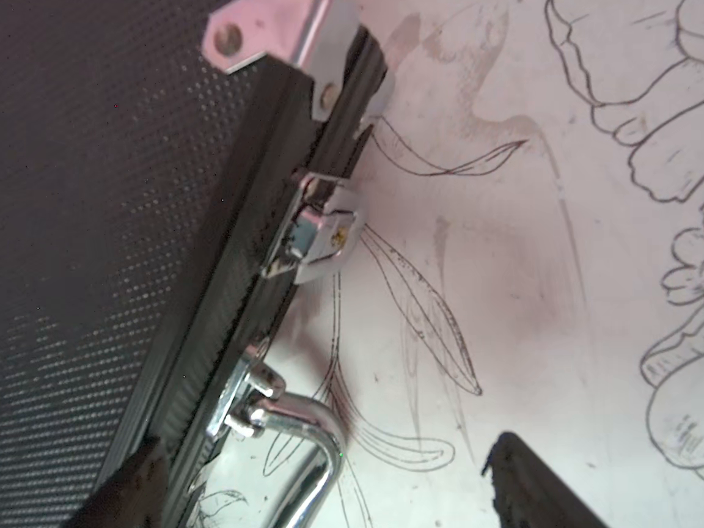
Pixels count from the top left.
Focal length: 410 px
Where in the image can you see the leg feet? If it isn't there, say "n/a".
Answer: n/a
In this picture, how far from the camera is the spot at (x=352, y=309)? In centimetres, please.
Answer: 14.1 cm
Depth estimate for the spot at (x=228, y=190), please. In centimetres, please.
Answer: 8.4 cm
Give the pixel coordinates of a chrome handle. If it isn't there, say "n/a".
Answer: (x=318, y=484)
